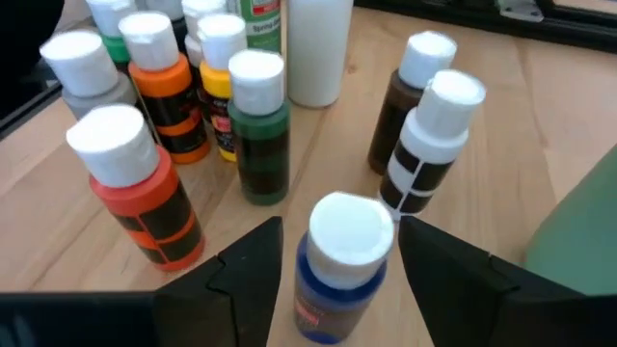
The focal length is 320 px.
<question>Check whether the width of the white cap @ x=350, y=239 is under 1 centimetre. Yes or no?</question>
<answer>no</answer>
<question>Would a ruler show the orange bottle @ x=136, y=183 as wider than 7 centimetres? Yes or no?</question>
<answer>no</answer>
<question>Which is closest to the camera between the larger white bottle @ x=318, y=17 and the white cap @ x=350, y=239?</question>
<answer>white cap</answer>
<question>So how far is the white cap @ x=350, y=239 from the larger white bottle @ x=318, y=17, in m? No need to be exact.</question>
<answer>0.18</answer>
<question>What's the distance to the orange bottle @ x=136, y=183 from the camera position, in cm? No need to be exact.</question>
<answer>13</answer>
